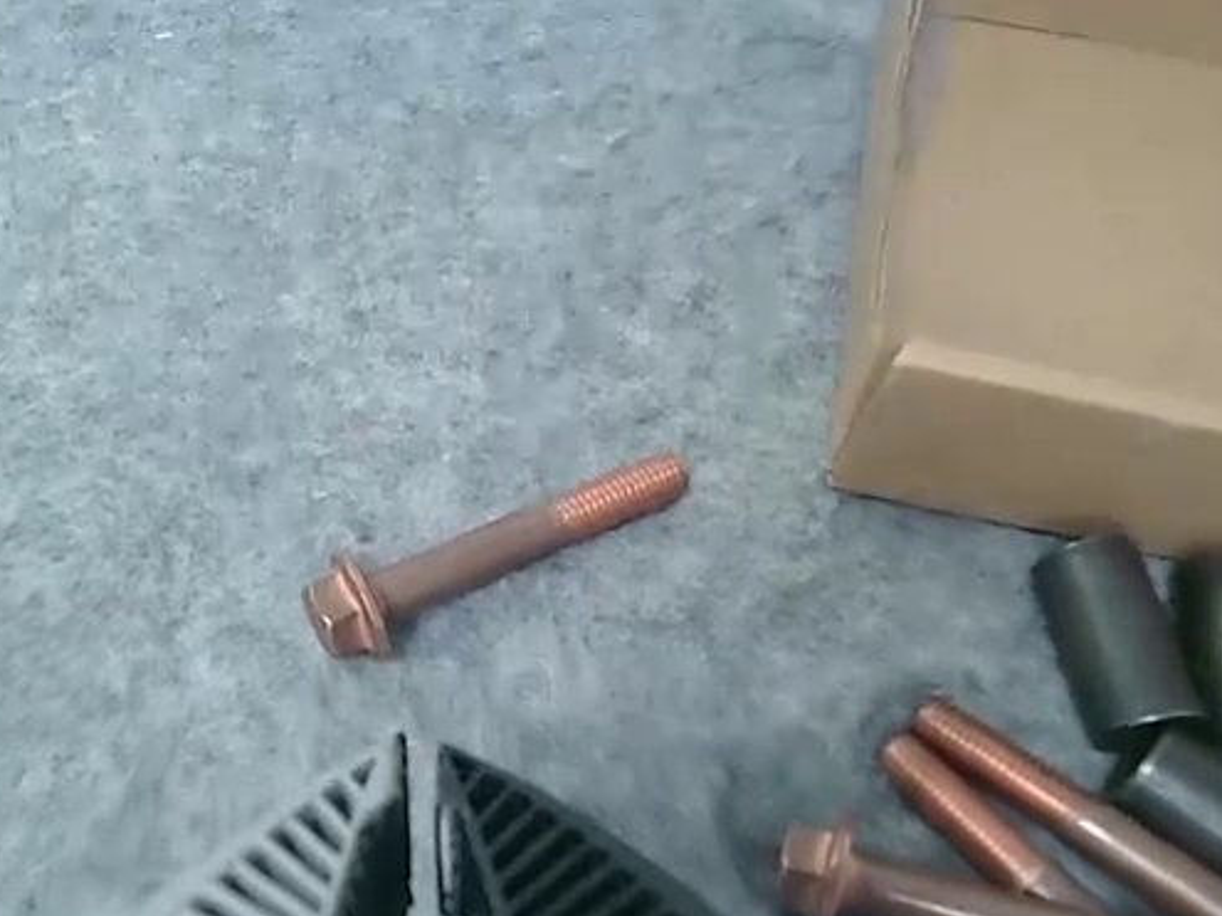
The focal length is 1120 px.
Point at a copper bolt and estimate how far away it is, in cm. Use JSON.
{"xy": [351, 603], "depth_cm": 17.8}
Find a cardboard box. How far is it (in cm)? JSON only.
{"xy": [1055, 102], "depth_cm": 23.9}
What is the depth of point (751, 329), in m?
0.22
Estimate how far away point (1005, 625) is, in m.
0.19
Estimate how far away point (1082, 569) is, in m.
0.18
